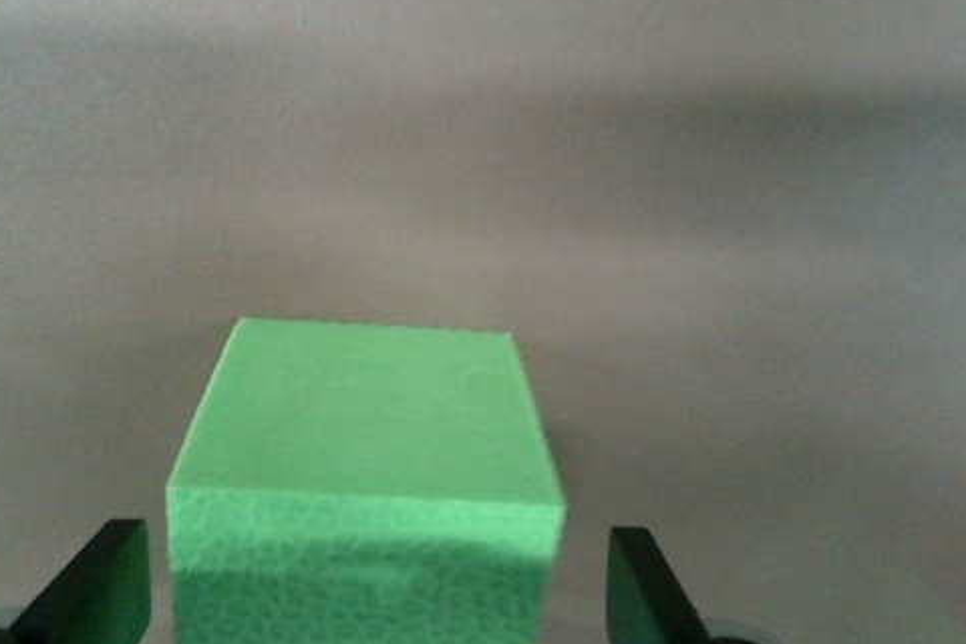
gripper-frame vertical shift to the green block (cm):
up: 3.1
